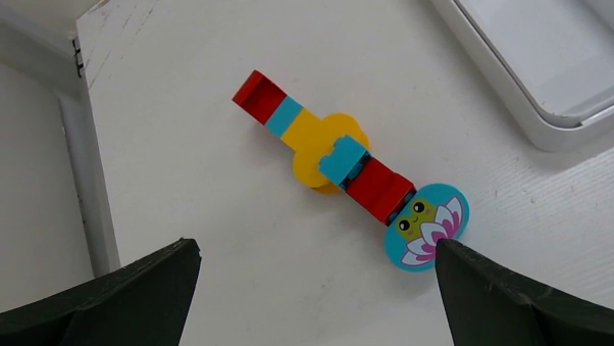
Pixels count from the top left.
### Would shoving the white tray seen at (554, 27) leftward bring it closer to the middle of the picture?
yes

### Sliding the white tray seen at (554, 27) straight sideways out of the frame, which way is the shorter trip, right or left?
right

